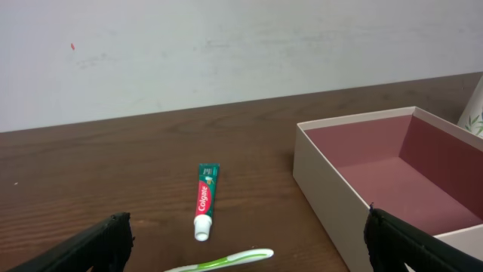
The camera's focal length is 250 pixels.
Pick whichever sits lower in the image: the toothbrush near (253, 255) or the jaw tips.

the toothbrush near (253, 255)

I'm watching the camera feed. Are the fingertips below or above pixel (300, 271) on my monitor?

above

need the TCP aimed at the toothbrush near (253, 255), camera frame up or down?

down

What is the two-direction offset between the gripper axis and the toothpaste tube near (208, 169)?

5.4 centimeters to the left, then 14.1 centimeters down

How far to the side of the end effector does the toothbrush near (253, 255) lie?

1.1 centimeters to the right

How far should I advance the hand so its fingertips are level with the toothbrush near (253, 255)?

10.6 centimeters

